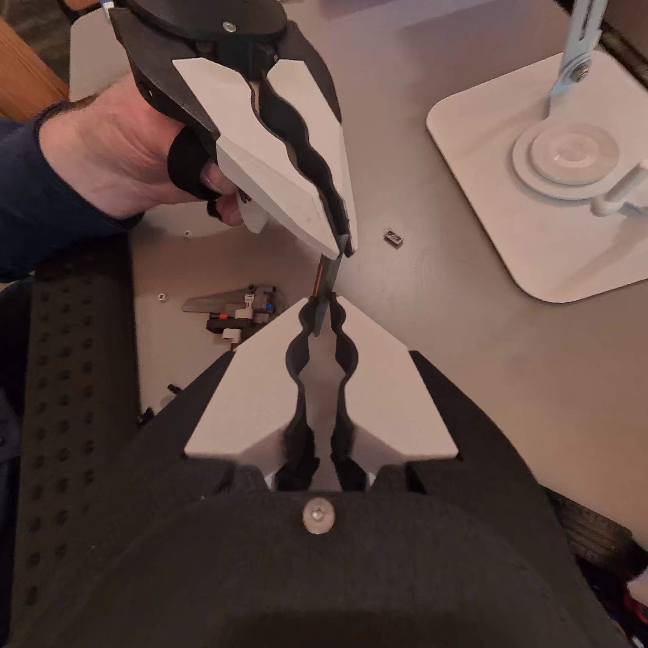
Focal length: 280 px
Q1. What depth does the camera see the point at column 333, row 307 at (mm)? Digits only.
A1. 125

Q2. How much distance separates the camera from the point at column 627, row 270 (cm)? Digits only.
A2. 20.2

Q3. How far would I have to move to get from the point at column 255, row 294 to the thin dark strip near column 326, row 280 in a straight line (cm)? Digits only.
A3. 11.8

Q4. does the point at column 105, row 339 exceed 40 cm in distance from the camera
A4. no

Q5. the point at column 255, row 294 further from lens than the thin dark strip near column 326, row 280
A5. yes

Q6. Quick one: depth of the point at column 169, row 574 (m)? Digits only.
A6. 0.042

